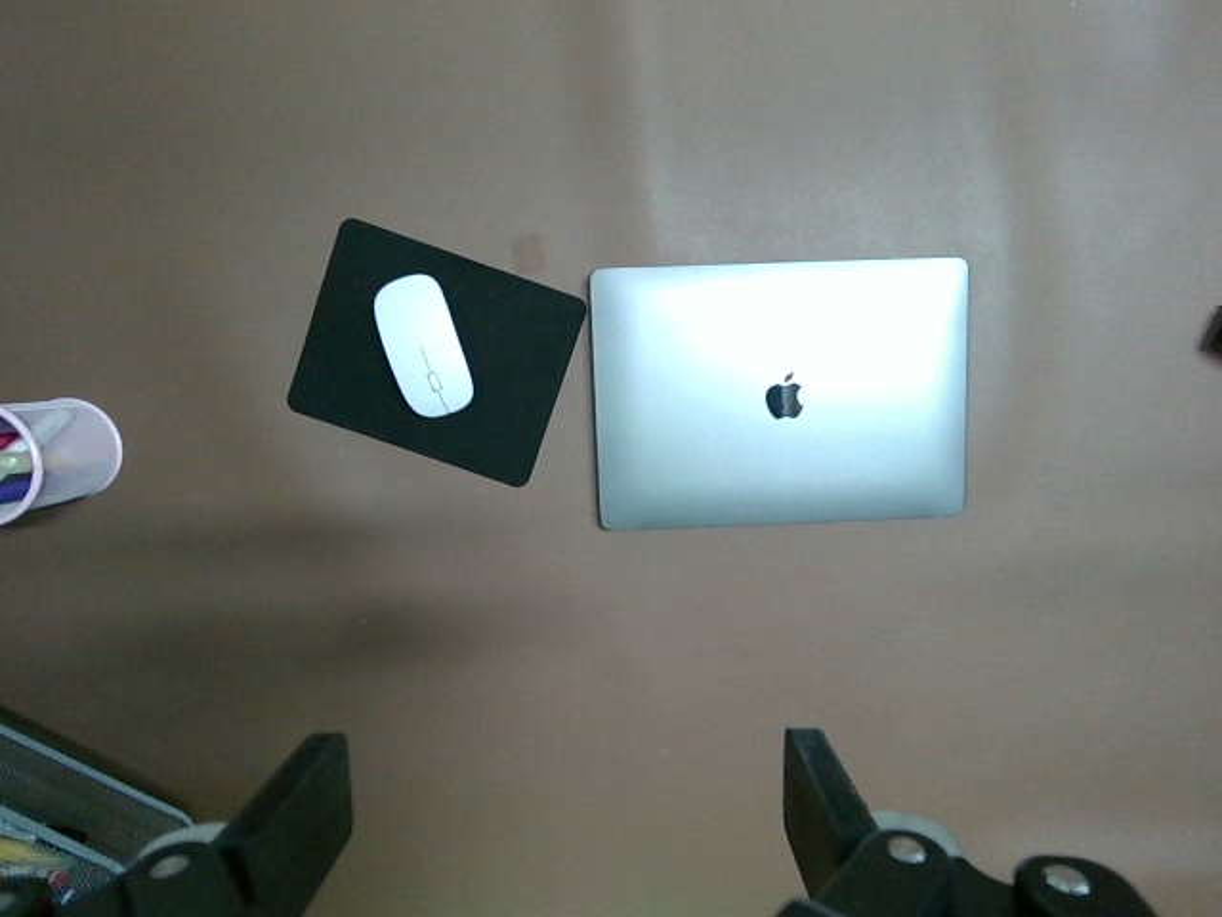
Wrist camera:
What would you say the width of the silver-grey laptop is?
about 20.8 centimetres
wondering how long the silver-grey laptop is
about 30.1 centimetres
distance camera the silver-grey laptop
about 59.8 centimetres
